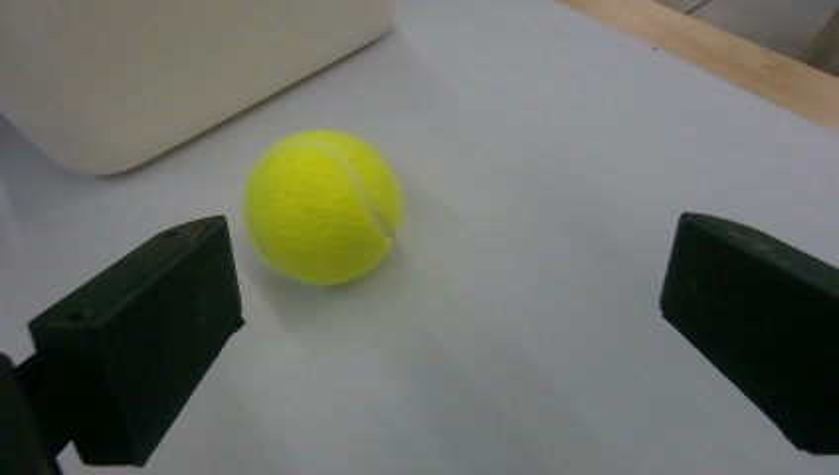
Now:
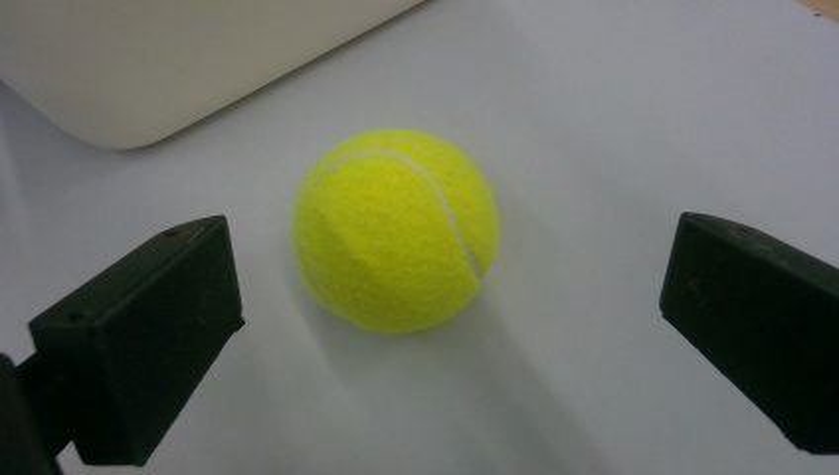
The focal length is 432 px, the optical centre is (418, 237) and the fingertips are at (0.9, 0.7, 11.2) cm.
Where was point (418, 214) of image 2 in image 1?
[331, 180]
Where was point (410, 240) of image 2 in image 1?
[326, 198]
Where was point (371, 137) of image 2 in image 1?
[299, 135]
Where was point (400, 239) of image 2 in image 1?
[318, 198]
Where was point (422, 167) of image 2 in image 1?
[334, 150]
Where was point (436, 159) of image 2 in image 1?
[345, 145]
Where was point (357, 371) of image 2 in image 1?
[303, 327]
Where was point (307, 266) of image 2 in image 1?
[254, 229]
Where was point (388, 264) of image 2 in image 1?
[311, 216]
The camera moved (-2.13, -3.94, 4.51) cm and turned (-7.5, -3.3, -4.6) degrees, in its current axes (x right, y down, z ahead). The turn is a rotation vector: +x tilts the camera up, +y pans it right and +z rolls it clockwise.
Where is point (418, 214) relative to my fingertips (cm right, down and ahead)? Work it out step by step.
Same point in image 1: (331, 180)
Lens distortion: small
Without the rotation = (331, 180) rotated by (7.5, 3.3, 4.6) degrees = (362, 116)
Shift in y = 116 − 214 = -98 px
Pixels from centre = 116 − 237 = -121 px
Depth = (focal length × move down − pixels from centre × move ahead) ÷ shift = (432 × (-3.94) − (-121) × 4.51) ÷ (-98) = (-1702.08 − (-545.71)) ÷ (-98) = -1156.37 ÷ (-98) = 11.8 cm
Right of the camera = (x − centre x) × depth ÷ focal length = (418 − 418) × 11.8 ÷ 432 = 0.0 cm
Down from the camera = (y − centre y) × depth ÷ focal length = (214 − 237) × 11.8 ÷ 432 = -0.6 cm
Offset = (right, down, depth) − fingertips = (0.0, -0.6, 11.8) − (0.9, 0.7, 11.2) = (-0.9, -1.3, 0.6) cm
Is that point where the fingertips would close? maybe
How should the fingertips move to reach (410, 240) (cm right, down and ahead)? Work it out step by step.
Same point in image 1: (326, 198)
Lens distortion: small
Without the rotation = (326, 198) rotated by (7.5, 3.3, 4.6) degrees = (356, 134)
Shift in y = 134 − 240 = -106 px
Pixels from centre = 134 − 237 = -103 px
Depth = (focal length × move down − pixels from centre × move ahead) ÷ shift = (432 × (-3.94) − (-103) × 4.51) ÷ (-106) = (-1702.08 − (-464.53)) ÷ (-106) = -1237.55 ÷ (-106) = 11.7 cm
Right of the camera = (x − centre x) × depth ÷ focal length = (410 − 418) × 11.7 ÷ 432 = -0.2 cm
Down from the camera = (y − centre y) × depth ÷ focal length = (240 − 237) × 11.7 ÷ 432 = 0.1 cm
Offset = (right, down, depth) − fingertips = (-0.2, 0.1, 11.7) − (0.9, 0.7, 11.2) = (-1.1, -0.6, 0.5) cm
Is that point where the fingertips would close? maybe
